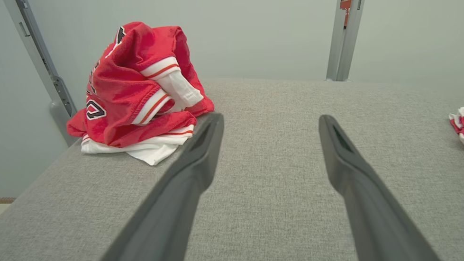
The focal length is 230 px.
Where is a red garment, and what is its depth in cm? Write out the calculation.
Pixel: (125, 116)
Edges: (114, 39), (147, 138)
Size in pixels = sqrt((147 - 114)^2 + (138 - 39)^2) = 104 px
Physical size ≈ 12.3 cm
Distance = focal length * physical size / size in pixels = 230 * 12.3 / 104 = 27.2 cm
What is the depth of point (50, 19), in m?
0.718
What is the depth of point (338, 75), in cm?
79.8
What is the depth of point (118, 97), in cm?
25.2
